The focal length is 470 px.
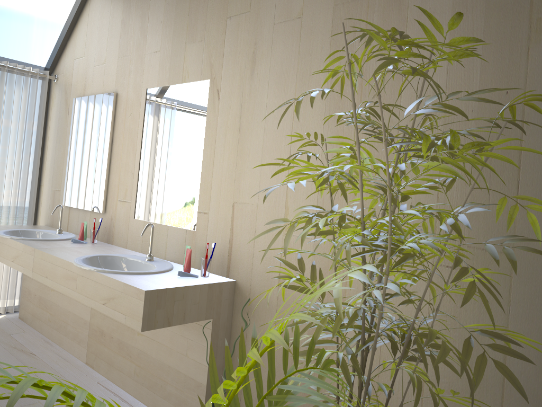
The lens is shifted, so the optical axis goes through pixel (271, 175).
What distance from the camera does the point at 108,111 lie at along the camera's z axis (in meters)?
3.39

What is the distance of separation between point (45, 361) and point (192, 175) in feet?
5.36

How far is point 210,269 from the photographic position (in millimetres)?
2529

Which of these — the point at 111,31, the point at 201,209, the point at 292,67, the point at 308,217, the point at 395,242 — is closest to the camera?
the point at 395,242

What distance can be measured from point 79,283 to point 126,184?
93cm

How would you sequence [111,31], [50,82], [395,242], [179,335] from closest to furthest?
1. [395,242]
2. [179,335]
3. [111,31]
4. [50,82]

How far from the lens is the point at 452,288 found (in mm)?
1650

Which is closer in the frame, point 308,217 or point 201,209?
point 308,217

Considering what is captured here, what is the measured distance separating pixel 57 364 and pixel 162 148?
1565 millimetres

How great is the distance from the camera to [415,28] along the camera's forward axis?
6.00ft

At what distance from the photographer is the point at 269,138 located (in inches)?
91.1

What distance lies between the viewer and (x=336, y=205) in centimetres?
136

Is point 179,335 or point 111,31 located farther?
point 111,31

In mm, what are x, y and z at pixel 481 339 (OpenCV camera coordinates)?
(708, 552, 1572)

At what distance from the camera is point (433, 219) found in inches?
49.5

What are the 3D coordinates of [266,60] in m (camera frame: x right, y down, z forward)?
(-0.02, -0.58, 2.37)

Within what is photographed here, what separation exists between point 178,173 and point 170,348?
0.99 metres

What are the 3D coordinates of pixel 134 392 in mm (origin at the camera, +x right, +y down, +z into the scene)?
(-779, 1240, 2679)

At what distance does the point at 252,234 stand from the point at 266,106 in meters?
0.64

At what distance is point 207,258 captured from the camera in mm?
2394

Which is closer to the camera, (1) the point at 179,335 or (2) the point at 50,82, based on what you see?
(1) the point at 179,335

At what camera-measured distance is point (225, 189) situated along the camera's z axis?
2.50 metres

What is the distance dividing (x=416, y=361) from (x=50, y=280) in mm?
2098
